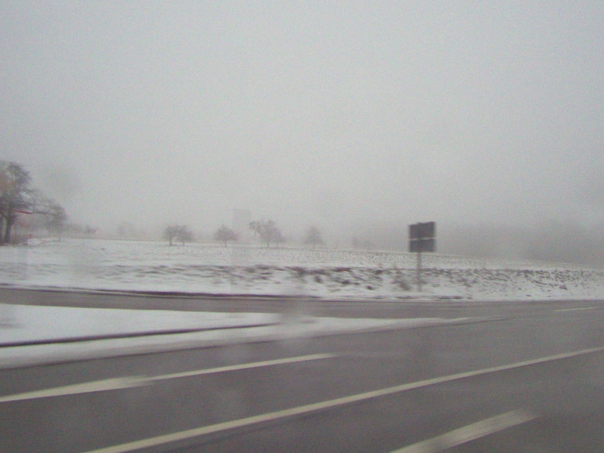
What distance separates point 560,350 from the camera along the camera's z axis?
303 inches

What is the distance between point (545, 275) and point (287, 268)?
17437mm

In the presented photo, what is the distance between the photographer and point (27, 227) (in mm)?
18593

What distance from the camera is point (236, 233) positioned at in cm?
937

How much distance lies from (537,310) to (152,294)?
501 inches

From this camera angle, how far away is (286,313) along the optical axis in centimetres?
972

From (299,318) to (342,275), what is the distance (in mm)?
12179

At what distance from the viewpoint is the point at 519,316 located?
39.9 feet

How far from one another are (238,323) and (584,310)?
435 inches

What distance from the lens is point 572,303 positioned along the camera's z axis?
52.3 ft

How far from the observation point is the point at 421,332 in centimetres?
922

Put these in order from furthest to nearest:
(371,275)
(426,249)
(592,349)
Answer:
(371,275) → (426,249) → (592,349)

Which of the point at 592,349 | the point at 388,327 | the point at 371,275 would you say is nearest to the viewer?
the point at 592,349

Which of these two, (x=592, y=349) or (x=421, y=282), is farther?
(x=421, y=282)

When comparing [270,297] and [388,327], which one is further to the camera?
[270,297]

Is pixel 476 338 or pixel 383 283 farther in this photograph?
pixel 383 283

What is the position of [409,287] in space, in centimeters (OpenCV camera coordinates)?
(519, 287, 2172)

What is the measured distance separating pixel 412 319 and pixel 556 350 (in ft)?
11.2

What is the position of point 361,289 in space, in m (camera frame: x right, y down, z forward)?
(2.35, 2.41, 17.67)

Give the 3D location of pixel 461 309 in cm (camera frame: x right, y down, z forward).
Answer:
(478, 242, 1348)

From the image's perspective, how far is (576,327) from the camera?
10.2 metres

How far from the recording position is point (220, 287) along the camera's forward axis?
639 inches

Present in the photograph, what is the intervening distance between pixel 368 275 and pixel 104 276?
1236 cm
